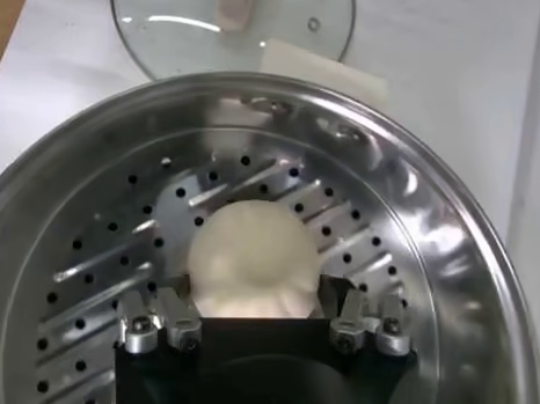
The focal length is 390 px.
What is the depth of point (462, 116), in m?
0.459
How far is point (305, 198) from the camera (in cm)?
26.7
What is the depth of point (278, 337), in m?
0.155
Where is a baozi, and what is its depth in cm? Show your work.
Location: (248, 258)
Edge pixels: (188, 259), (321, 259)
Apparent size = 321 − 188 = 133 px
Physical size ≈ 8.1 cm
Depth = focal length × physical size / apparent size = 390 × 8.1 / 133 = 23.8 cm
